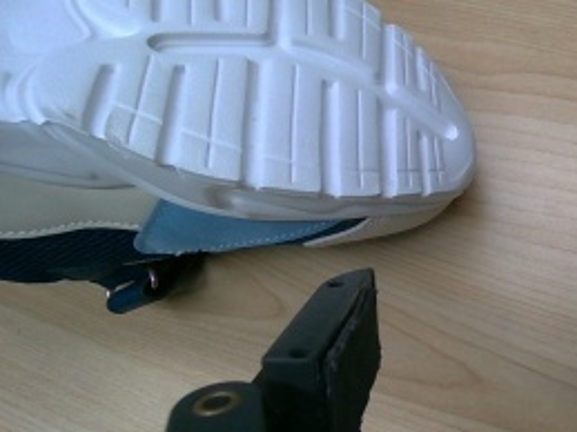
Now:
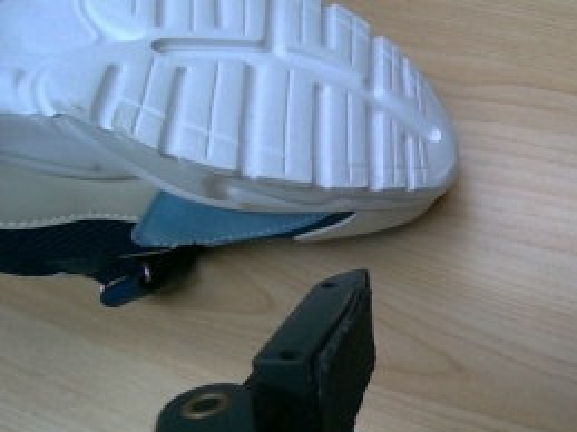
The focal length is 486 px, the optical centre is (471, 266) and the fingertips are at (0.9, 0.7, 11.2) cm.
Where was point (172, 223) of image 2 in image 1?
[175, 232]
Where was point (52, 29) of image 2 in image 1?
[42, 24]
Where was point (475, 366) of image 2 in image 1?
[495, 377]
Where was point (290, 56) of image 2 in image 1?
[296, 50]
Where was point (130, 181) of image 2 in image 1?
[128, 189]
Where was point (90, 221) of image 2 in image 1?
[90, 230]
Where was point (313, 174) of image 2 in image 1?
[321, 182]
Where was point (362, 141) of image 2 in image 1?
[373, 143]
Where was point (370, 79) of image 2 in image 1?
[382, 72]
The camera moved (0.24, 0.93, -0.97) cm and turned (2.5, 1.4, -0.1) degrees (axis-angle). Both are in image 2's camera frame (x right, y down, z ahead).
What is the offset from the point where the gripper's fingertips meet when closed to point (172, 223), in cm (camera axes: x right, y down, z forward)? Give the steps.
Match in image 1: (175, 232)
Lens distortion: small
With the camera's turn undone = (175, 232) rotated by (-2.5, -1.4, 0.1) degrees = (159, 252)
Parallax in y = 252 - 223 = 29 px
Pixels from centre = 252 - 266 = -14 px
Depth = (focal length * move down - pixels from centre * move ahead) / parallax = (486 * 0.93 - (-14) * (-0.97)) / 29 = (451.98 - 13.58) / 29 = 438.4 / 29 = 15.1 cm
Right of the camera = (x - centre x) * depth / focal length = (172 - 471) * 15.1 / 486 = -9.3 cm
Down from the camera = (y - centre y) * depth / focal length = (223 - 266) * 15.1 / 486 = -1.3 cm
From the fingertips = (right, down, depth) - fingertips = (-9.3, -1.3, 15.1) - (0.9, 0.7, 11.2) = (-10.2, -2.0, 3.9) cm
If I closed now, would that point be between the fingertips? no
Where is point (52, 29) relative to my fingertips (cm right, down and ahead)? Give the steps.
Match in image 1: (42, 24)
Lens distortion: small
With the camera's turn undone = (42, 24) rotated by (-2.5, -1.4, 0.1) degrees = (30, 44)
Parallax in x = 30 - 52 = -22 px
Pixels from centre = 30 - 471 = -441 px
Depth = (focal length * move right - pixels from centre * move ahead) / parallax = (486 * 0.24 - (-441) * (-0.97)) / (-22) = (116.64 - 427.77) / (-22) = -311.13 / (-22) = 14.1 cm
Right of the camera = (x - centre x) * depth / focal length = (52 - 471) * 14.1 / 486 = -12.2 cm
Down from the camera = (y - centre y) * depth / focal length = (29 - 266) * 14.1 / 486 = -6.9 cm
From the fingertips = (right, down, depth) - fingertips = (-12.2, -6.9, 14.1) - (0.9, 0.7, 11.2) = (-13.1, -7.6, 2.9) cm
If I closed now, would that point be between the fingertips? no
